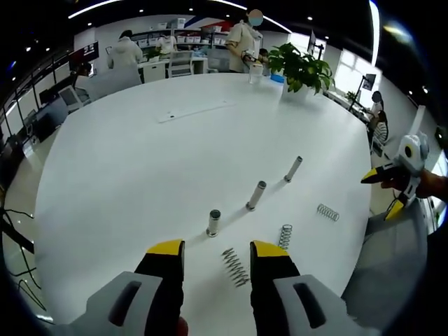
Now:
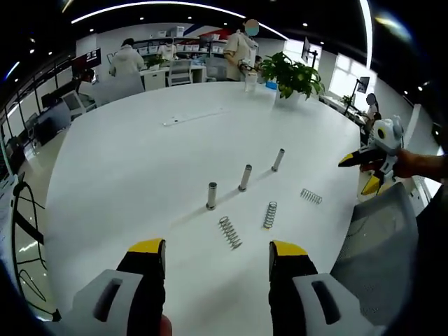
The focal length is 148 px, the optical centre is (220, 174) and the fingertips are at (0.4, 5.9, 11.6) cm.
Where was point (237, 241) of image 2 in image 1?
[244, 276]
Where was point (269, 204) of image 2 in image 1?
[283, 227]
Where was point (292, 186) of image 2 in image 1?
[307, 201]
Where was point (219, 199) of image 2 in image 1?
[222, 222]
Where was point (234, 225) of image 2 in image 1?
[239, 259]
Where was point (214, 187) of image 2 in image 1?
[216, 216]
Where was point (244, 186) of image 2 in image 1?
[253, 205]
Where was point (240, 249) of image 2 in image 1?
[246, 286]
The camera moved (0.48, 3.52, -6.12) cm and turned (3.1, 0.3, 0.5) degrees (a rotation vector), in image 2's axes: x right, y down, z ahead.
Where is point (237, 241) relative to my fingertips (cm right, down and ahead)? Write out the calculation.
Same point in image 1: (244, 276)
Lens distortion: too large to triangulate
Depth by eye ≈ 21.1 cm
Right of the camera ≈ 2.7 cm
Down from the camera ≈ 10.3 cm
Offset = (right, down, depth) - fingertips = (2.7, 10.3, 21.1) - (0.4, 5.9, 11.6) = (2.3, 4.4, 9.5) cm
Between the fingers? no
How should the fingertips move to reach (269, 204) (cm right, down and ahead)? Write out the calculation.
Same point in image 1: (283, 227)
Lens distortion: too large to triangulate
Depth by eye ≈ 25.8 cm
Right of the camera ≈ 9.2 cm
Down from the camera ≈ 5.5 cm
Offset = (right, down, depth) - fingertips = (9.2, 5.5, 25.8) - (0.4, 5.9, 11.6) = (8.8, -0.4, 14.2) cm
Between the fingers? no
